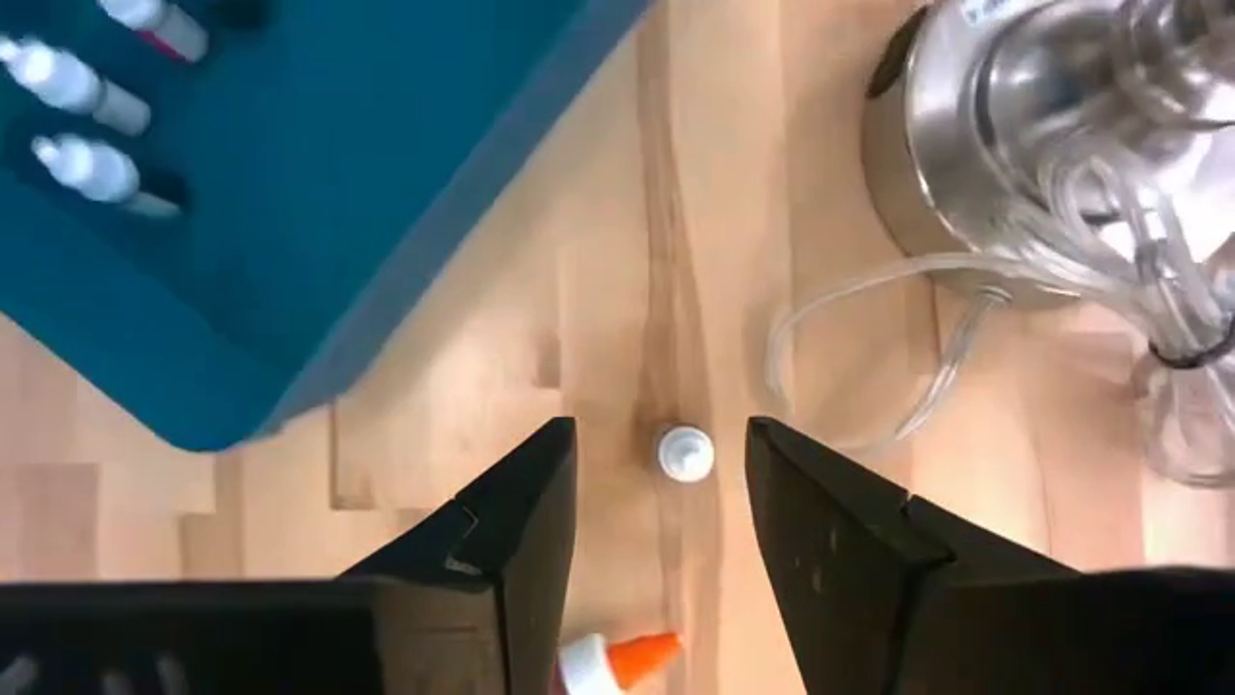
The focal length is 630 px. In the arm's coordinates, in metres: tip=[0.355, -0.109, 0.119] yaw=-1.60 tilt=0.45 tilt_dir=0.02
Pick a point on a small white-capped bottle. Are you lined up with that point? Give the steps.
Small white-capped bottle: at (49, 70)
Going straight down, the gripper lands at: (650, 425)
Error right in the picture ≈ -0.194 m
Error up in the picture ≈ 0.114 m
Picture right, in the arm's axes = (cos(yaw), sin(yaw)) = (cos(-1.60), sin(-1.60)) = (-0.029, -1.000)
Picture up, in the arm's axes = (-sin(yaw), cos(yaw)) = (1.000, -0.029)
Move = error right × picture right + error up × picture up = -0.194 × (-0.029, -1.000) + 0.114 × (1.000, -0.029) = (0.120, 0.191) m
Goal = tip + move = (0.355, -0.109) + (0.120, 0.191) = (0.475, 0.082) m
Length of the move = √(0.120² + 0.191²) = 0.226 m
Lined up (within 0.02 m)? 0.226 ≥ 0.02, so no
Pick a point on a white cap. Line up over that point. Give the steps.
White cap: at (684, 452)
Going straight down, the gripper lands at: (650, 425)
Error right in the picture ≈ 0.008 m
Error up in the picture ≈ -0.006 m
Picture right, in the arm's axes = (cos(yaw), sin(yaw)) = (cos(-1.60), sin(-1.60)) = (-0.029, -1.000)
Picture up, in the arm's axes = (-sin(yaw), cos(yaw)) = (1.000, -0.029)
Move = error right × picture right + error up × picture up = 0.008 × (-0.029, -1.000) + (-0.006) × (1.000, -0.029) = (-0.006, -0.008) m
Goal = tip + move = (0.355, -0.109) + (-0.006, -0.008) = (0.349, -0.117) m
Length of the move = √((-0.006)² + (-0.008)²) = 0.010 m
Lined up before the move (within 0.02 m)? 0.010 < 0.02, so yes
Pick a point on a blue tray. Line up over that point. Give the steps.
Blue tray: at (350, 128)
Going straight down, the gripper lands at: (650, 425)
Error right in the picture ≈ -0.115 m
Error up in the picture ≈ 0.113 m
Picture right, in the arm's axes = (cos(yaw), sin(yaw)) = (cos(-1.60), sin(-1.60)) = (-0.029, -1.000)
Picture up, in the arm's axes = (-sin(yaw), cos(yaw)) = (1.000, -0.029)
Move = error right × picture right + error up × picture up = -0.115 × (-0.029, -1.000) + 0.113 × (1.000, -0.029) = (0.116, 0.112) m
Goal = tip + move = (0.355, -0.109) + (0.116, 0.112) = (0.471, 0.003) m
Length of the move = √(0.116² + 0.112²) = 0.161 m
Lined up before the move (within 0.02 m)? 0.161 ≥ 0.02, so no
